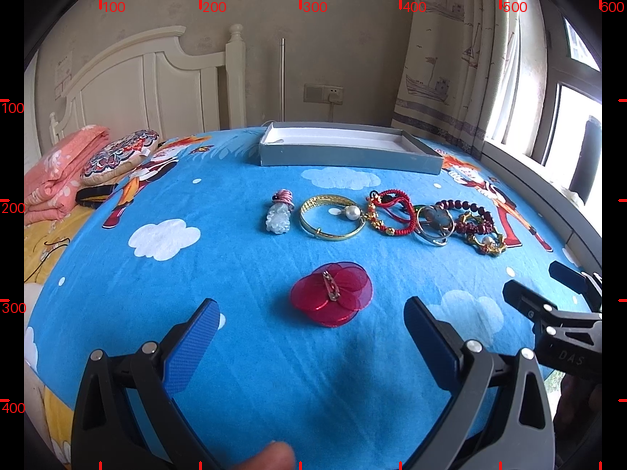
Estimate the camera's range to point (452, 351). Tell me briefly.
Close to 6.3 centimetres.
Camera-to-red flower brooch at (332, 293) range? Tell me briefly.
It's about 12.2 centimetres away.
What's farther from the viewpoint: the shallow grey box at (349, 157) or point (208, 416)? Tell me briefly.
The shallow grey box at (349, 157) is more distant.
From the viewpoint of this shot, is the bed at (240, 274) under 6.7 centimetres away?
no
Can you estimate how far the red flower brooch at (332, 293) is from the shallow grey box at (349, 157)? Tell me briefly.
Looks like 23.3 centimetres.
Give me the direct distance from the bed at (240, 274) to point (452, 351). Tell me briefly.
Close to 14.1 centimetres.
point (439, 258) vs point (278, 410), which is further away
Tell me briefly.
Looks like point (439, 258).
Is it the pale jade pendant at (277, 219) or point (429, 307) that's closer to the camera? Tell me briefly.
Should be point (429, 307).
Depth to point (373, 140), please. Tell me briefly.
Somewhere near 43.2 centimetres.
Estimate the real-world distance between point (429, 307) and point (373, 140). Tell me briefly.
About 39.3 centimetres, straight-line.
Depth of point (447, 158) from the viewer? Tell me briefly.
Point (447, 158) sits about 41.7 centimetres away.
